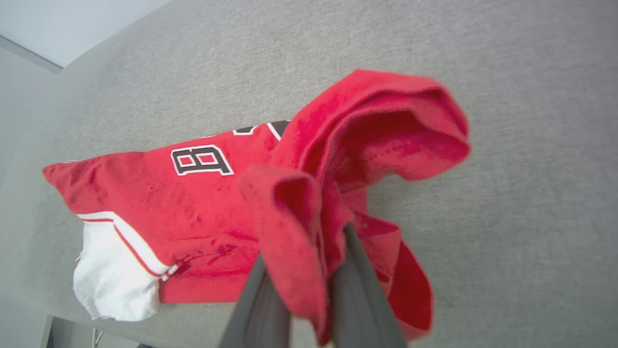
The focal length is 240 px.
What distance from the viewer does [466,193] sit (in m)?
0.146

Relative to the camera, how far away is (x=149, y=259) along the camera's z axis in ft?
0.650

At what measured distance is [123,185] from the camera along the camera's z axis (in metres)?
0.224

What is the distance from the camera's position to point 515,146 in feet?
0.467

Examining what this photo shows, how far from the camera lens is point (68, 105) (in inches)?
15.71

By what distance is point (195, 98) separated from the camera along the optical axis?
0.836 feet

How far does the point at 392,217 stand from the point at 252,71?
18.7 cm

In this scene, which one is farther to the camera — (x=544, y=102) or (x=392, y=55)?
(x=392, y=55)

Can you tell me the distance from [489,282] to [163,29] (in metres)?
0.477

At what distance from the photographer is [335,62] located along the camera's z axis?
201 mm

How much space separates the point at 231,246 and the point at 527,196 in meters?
0.197

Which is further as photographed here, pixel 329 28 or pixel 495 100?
pixel 329 28

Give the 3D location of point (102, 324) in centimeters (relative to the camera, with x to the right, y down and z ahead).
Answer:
(-22.5, 16.7, 24.6)

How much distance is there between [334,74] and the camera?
19.8 centimetres

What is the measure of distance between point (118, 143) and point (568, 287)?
16.80 inches

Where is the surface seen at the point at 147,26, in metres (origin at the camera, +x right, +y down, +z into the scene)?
(-0.268, -0.243, 0.384)

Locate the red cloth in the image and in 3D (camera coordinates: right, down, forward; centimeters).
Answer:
[202,202], at (-8.9, 2.6, 19.9)

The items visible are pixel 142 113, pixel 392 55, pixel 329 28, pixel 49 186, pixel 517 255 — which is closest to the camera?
pixel 517 255
